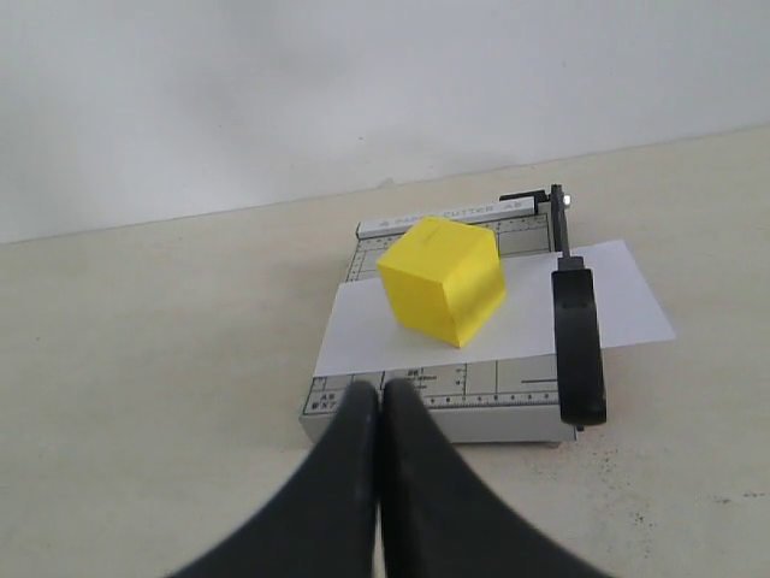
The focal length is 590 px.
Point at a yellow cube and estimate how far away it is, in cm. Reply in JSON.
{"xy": [442, 276], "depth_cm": 37.8}
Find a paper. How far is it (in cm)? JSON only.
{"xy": [365, 342], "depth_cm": 44.4}
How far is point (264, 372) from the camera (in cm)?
51.0
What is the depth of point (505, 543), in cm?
6.5
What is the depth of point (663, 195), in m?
0.531
